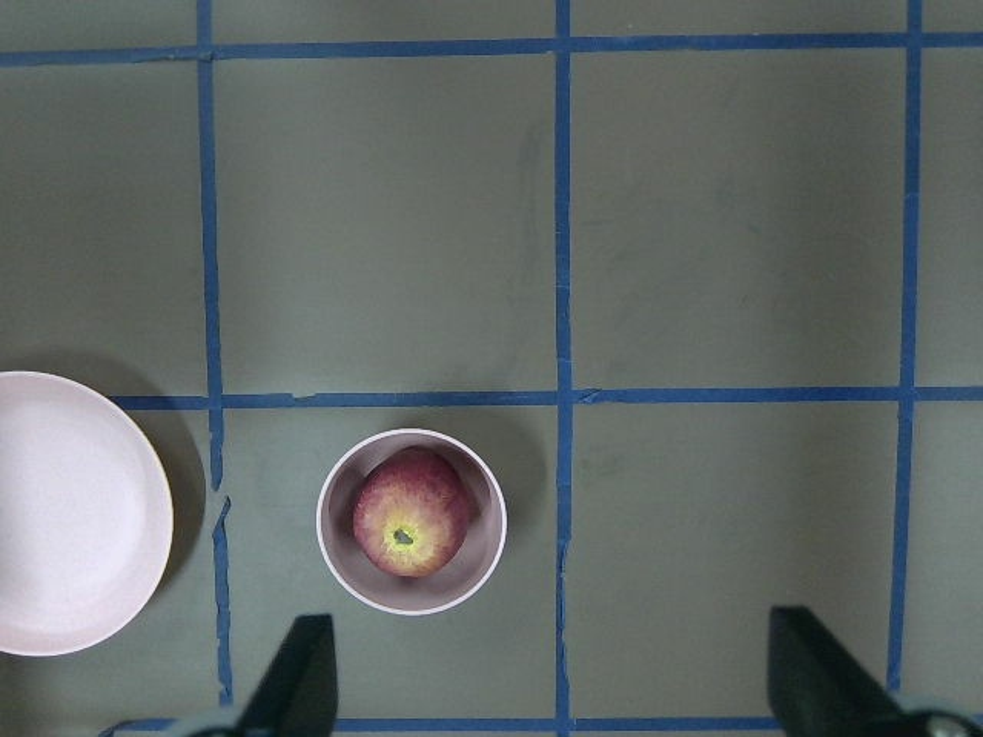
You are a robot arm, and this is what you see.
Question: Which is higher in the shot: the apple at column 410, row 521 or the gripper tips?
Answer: the apple at column 410, row 521

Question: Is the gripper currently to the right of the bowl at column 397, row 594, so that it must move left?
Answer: yes

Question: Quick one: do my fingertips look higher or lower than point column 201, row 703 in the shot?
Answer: higher

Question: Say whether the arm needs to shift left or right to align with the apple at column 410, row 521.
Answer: left

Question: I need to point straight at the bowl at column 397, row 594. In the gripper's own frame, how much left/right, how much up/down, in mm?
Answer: left 78 mm and down 120 mm

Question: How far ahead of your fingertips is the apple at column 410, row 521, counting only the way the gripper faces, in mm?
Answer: approx. 266 mm

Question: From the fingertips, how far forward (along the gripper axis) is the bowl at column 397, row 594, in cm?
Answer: approx. 29.5 cm

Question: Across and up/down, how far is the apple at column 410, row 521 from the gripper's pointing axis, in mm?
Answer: left 65 mm and down 61 mm

